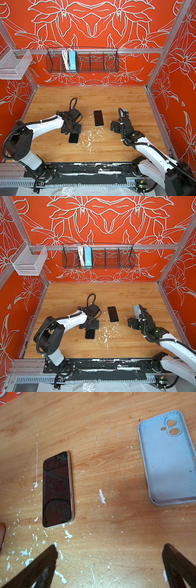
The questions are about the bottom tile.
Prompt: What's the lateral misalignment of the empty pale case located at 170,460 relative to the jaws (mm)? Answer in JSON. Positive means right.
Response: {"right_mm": 101}

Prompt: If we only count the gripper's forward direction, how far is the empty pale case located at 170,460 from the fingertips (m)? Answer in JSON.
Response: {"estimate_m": 0.116}

